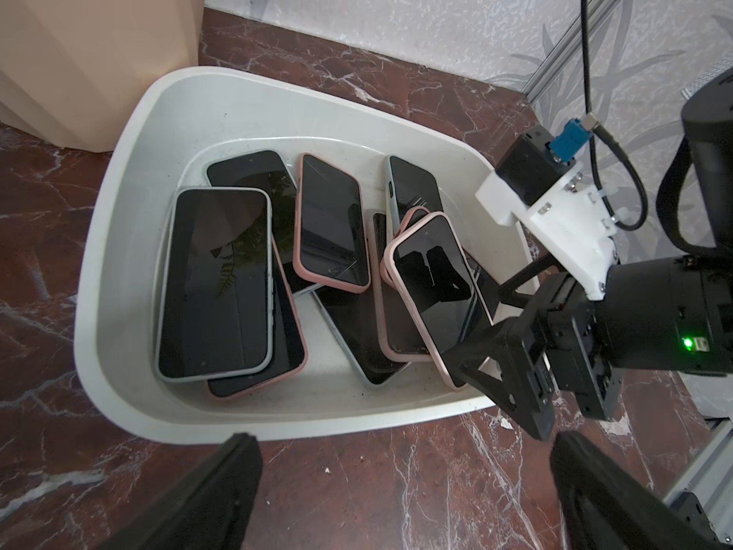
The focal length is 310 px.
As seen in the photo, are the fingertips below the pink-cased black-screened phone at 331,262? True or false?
True.
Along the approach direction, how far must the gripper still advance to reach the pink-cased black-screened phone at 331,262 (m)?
0.189 m.
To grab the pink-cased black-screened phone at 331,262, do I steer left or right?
Left.
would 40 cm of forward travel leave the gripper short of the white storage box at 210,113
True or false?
False.
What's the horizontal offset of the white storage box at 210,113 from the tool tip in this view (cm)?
17.9 cm to the left.
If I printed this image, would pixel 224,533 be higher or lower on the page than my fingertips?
Lower.
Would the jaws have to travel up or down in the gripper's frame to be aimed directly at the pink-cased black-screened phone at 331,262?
Down.
